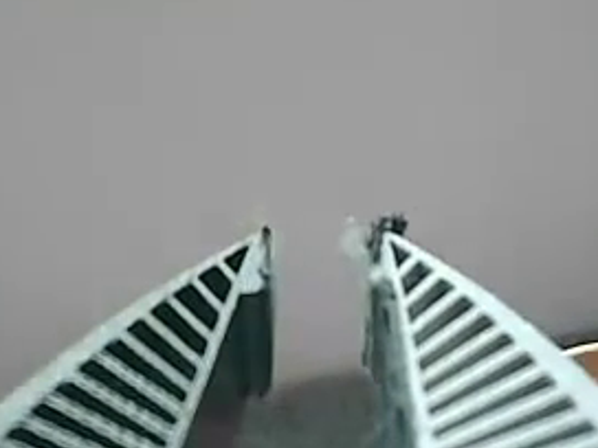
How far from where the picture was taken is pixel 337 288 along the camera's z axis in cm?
45.0

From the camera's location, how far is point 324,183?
0.414 metres

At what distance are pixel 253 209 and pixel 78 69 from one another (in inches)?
3.87

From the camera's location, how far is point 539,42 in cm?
39.4

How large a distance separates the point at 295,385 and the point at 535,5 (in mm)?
210

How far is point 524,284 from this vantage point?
1.559 ft

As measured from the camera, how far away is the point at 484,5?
1.235 feet

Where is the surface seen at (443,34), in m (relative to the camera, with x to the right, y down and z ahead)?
(0.056, -0.074, 0.381)

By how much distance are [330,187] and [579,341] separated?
166 mm

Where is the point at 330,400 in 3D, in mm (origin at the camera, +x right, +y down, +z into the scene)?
(15, 81, 470)

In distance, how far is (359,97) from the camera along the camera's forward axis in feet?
1.286

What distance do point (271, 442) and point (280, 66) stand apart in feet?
0.567

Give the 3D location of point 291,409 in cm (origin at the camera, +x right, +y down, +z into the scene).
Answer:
(-0.3, 8.4, 46.6)

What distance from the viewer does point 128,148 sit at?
15.03 inches

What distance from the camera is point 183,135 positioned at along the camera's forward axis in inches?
15.11

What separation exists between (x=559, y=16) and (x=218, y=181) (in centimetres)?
15.2

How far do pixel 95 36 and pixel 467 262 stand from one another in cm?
20.5

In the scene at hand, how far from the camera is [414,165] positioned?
1.376 ft
